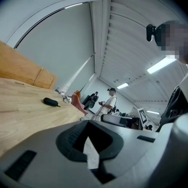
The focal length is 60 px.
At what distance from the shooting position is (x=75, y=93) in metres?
1.551

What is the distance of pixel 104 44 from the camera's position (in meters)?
1.495

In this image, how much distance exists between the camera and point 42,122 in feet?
0.756

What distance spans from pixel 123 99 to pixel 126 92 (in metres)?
0.760

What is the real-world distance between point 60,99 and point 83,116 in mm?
438

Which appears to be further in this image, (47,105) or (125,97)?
(125,97)

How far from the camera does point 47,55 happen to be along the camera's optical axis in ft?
1.974

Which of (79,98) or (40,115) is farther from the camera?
(79,98)

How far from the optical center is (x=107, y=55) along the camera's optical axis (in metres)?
2.096

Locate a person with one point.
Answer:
(108, 103)

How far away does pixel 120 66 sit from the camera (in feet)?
7.450

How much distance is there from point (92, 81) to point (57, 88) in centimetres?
269.5

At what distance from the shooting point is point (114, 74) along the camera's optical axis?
3129 millimetres

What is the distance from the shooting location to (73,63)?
1.384 m

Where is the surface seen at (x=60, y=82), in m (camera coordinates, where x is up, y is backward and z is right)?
(0.337, -1.363, -0.922)

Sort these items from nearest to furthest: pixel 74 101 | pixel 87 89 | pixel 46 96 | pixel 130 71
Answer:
pixel 46 96 → pixel 74 101 → pixel 130 71 → pixel 87 89

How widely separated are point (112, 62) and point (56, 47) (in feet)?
7.783

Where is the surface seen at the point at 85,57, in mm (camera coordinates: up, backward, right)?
(1254, -1697, -260)
